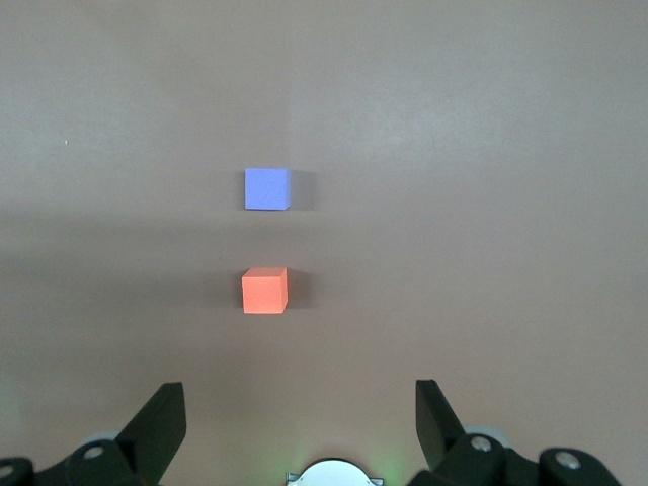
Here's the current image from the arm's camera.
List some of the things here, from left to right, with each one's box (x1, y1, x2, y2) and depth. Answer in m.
orange cube: [242, 267, 288, 314], 0.612 m
blue cube: [245, 168, 291, 211], 0.582 m

